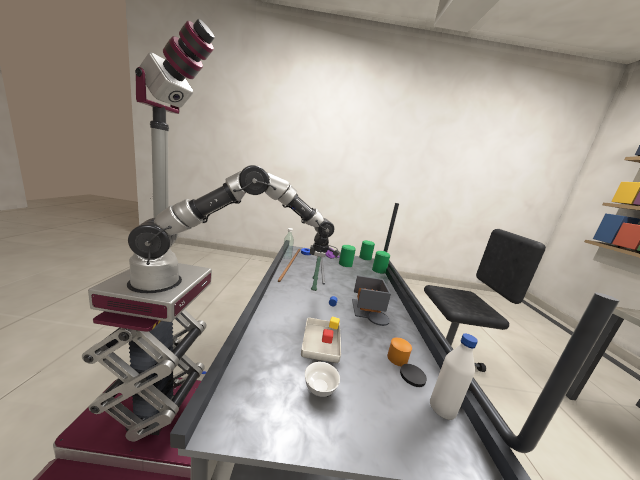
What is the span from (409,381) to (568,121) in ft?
14.509

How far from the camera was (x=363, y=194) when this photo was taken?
352.3 centimetres

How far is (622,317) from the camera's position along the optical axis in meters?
1.651

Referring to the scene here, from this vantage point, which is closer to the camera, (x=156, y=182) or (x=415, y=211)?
(x=156, y=182)

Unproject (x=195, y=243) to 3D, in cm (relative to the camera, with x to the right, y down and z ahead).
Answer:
(-196.6, 5.5, 373.6)

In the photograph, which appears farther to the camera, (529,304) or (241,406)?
(529,304)

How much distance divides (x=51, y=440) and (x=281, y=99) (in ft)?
11.871

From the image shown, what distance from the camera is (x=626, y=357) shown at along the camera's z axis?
8.281 ft

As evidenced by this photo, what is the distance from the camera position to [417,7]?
2.601 metres

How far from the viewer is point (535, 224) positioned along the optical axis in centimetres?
357.8

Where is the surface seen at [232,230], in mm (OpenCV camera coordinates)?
(-1381, -150, 3733)

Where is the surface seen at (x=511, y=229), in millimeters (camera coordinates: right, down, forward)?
(2922, -160, 3609)

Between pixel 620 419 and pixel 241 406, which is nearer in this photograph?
pixel 241 406

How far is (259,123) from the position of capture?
3293 mm

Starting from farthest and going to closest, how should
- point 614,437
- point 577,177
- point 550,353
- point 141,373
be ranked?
point 577,177
point 550,353
point 614,437
point 141,373

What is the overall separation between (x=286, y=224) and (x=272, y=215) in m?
0.254

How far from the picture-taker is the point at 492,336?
2.590m

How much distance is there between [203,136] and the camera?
3.360 metres

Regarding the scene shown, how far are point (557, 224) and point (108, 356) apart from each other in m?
5.144

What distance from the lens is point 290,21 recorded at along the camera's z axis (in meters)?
2.959

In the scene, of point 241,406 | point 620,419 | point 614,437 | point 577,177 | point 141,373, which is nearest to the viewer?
point 241,406

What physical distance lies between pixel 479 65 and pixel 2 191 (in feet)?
24.594

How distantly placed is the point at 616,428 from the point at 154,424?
2.959 meters
